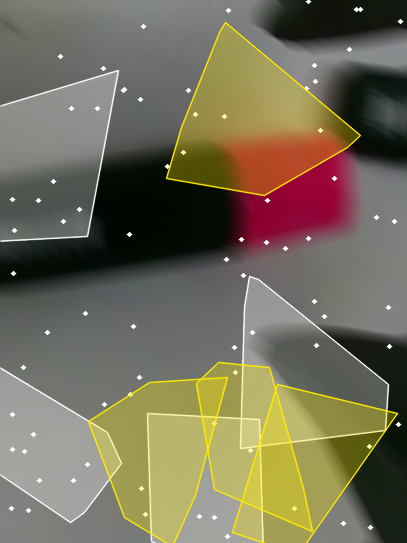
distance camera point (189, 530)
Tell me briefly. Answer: The camera is separated from point (189, 530) by 21.3 cm.
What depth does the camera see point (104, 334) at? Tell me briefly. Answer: The range from the camera to point (104, 334) is 19.1 cm.
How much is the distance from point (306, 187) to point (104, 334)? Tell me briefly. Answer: As the crow flies, point (306, 187) to point (104, 334) is 6.2 cm.
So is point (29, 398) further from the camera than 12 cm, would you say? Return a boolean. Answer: true
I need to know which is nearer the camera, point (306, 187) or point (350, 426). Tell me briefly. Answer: Of point (350, 426) and point (306, 187), the one nearer the lens is point (350, 426).
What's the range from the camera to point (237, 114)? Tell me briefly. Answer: In camera coordinates, point (237, 114) has a depth of 19.3 cm.
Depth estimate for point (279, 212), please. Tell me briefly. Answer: The z-distance from the camera to point (279, 212) is 18.7 cm.
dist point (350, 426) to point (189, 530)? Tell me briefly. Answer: Point (350, 426) and point (189, 530) sit about 12.2 cm from each other.
